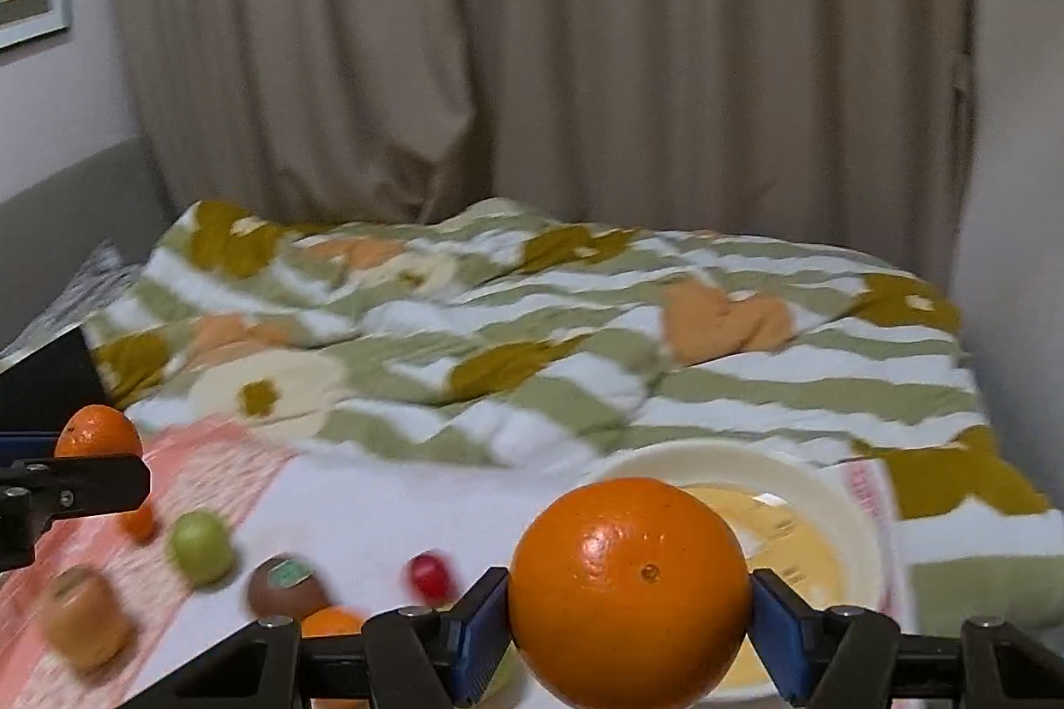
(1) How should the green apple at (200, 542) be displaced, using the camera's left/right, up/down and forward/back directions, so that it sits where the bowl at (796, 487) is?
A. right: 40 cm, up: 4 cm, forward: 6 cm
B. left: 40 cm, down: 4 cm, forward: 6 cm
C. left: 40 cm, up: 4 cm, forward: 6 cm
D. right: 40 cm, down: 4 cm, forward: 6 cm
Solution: A.
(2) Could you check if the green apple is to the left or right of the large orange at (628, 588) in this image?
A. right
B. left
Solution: B.
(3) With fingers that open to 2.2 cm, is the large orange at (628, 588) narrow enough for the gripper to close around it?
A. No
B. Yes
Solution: A.
